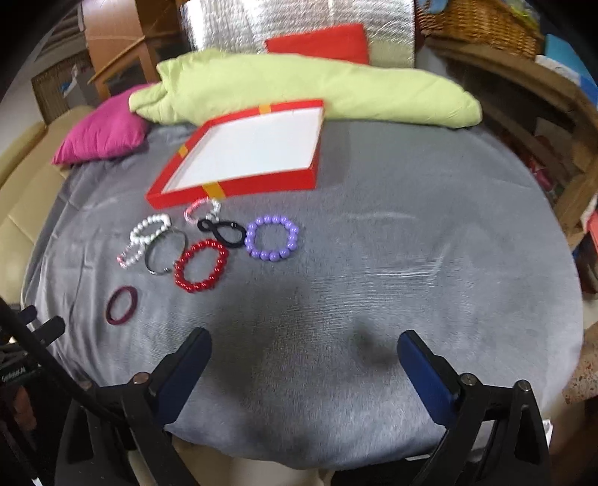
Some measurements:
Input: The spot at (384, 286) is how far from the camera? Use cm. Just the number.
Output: 18.4
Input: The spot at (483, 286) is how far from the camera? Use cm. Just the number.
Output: 17.0
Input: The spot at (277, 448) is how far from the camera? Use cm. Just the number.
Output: 13.5
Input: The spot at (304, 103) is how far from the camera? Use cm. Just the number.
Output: 37.8
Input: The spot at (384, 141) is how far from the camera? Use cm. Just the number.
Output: 32.0
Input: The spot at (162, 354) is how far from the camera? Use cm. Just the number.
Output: 17.6
